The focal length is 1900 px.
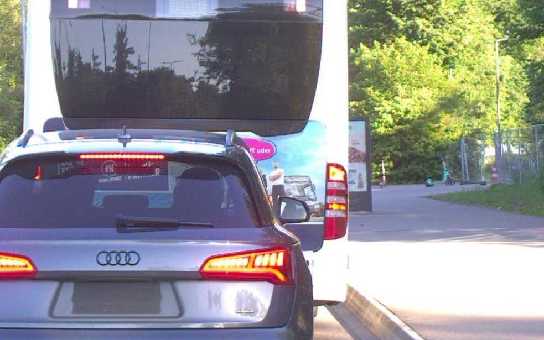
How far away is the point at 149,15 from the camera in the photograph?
1449cm

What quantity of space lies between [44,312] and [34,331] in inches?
3.9

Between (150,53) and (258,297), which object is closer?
(258,297)

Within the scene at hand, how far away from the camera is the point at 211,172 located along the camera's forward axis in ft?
30.3

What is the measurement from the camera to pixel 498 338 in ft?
45.3

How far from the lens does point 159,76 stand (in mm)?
14450

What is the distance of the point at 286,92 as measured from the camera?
14.5 metres

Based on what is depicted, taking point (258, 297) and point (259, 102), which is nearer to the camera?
point (258, 297)

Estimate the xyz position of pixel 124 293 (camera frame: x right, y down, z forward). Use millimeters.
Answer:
(-680, 567, 8706)

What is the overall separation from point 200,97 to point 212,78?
0.18 m

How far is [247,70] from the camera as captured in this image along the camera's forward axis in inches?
570

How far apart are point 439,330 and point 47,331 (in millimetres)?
6316

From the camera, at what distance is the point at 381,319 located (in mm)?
17171

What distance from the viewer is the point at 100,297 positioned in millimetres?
8679

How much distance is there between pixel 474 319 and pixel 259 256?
22.0 ft

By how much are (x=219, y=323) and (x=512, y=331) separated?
593cm

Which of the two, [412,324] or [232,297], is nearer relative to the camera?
[232,297]

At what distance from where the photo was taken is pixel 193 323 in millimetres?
8659

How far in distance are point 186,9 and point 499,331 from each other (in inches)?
133

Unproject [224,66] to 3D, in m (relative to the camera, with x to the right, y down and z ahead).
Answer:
(-0.36, -0.79, 14.45)

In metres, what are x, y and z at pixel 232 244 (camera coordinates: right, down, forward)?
(-0.18, 0.34, 8.77)
